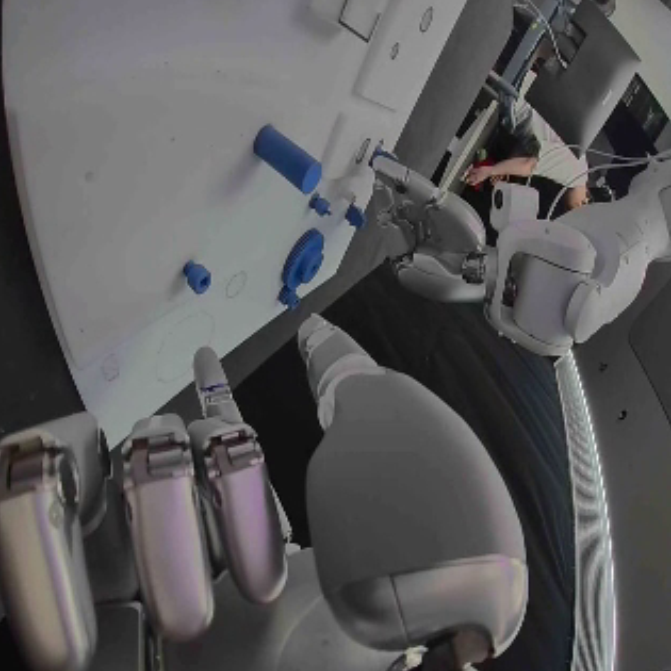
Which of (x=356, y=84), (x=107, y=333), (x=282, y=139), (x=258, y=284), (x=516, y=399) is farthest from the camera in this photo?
(x=516, y=399)

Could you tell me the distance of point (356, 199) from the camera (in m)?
0.357

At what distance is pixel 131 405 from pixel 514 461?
1352 millimetres

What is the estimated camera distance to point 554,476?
119.0cm

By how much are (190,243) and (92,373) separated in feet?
0.294

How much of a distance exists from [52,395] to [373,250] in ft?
1.996

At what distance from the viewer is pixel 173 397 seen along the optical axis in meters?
0.243

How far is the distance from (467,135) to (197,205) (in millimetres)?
1827

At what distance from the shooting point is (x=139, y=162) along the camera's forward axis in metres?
0.091

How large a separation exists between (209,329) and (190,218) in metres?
0.117

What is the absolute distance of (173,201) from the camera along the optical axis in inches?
4.64

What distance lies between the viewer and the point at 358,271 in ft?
2.091

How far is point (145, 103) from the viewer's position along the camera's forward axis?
0.263 ft

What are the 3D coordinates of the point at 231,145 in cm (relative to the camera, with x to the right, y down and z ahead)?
(-5.1, -7.9, 13.1)

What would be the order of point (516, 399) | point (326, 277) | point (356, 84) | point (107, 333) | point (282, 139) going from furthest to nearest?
point (516, 399), point (326, 277), point (356, 84), point (282, 139), point (107, 333)

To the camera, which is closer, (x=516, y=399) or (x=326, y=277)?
(x=326, y=277)

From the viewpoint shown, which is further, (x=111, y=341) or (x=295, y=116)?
(x=295, y=116)

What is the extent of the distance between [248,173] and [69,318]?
11.3 centimetres

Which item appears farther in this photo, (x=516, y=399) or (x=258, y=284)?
(x=516, y=399)

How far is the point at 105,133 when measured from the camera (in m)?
0.072

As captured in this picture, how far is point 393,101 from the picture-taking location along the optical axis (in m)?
0.260

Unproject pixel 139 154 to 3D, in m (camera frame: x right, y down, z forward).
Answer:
(-0.074, -0.060, 0.089)

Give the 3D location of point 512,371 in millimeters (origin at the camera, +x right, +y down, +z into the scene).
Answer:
(1059, 141, 1538)
